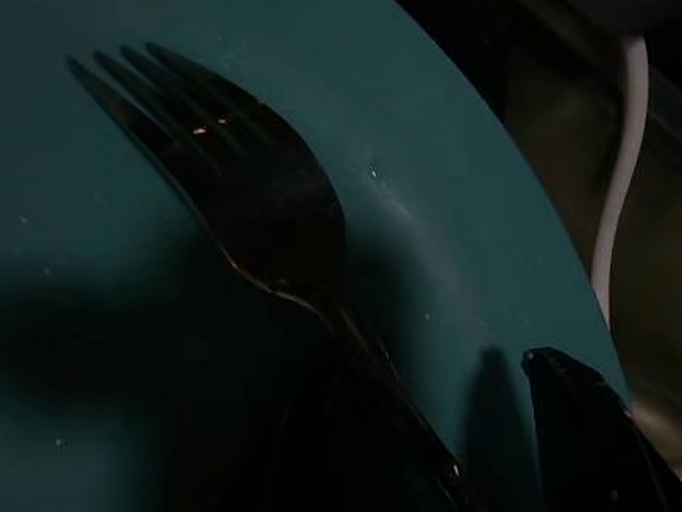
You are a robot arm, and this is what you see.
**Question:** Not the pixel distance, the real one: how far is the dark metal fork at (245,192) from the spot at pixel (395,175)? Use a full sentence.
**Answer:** Taking depth into account, the dark metal fork at (245,192) and the spot at pixel (395,175) are 3.6 cm apart.

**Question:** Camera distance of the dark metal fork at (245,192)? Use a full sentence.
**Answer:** The camera is separated from the dark metal fork at (245,192) by 11.0 cm.

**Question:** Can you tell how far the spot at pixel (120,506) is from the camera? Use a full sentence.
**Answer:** The distance from the camera to the spot at pixel (120,506) is 9.4 cm.

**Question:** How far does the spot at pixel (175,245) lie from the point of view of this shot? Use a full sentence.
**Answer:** The spot at pixel (175,245) is at a depth of 10.7 cm.

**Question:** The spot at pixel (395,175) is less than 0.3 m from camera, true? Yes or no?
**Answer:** Yes.

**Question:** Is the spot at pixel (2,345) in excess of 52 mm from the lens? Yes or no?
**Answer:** Yes.

